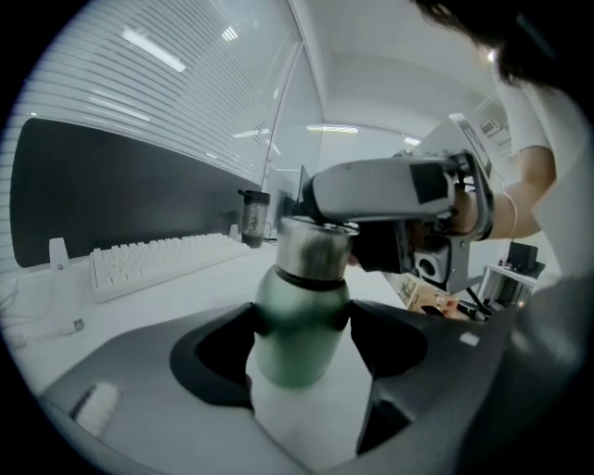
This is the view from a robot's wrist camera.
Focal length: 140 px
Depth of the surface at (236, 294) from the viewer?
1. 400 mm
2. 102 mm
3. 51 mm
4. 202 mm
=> 4
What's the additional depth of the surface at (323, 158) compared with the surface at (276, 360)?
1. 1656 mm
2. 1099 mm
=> 1
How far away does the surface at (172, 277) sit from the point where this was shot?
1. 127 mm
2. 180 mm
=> 2
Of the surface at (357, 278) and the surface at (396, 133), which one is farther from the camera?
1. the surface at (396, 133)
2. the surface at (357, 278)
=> 1
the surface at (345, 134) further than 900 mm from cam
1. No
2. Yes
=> 2
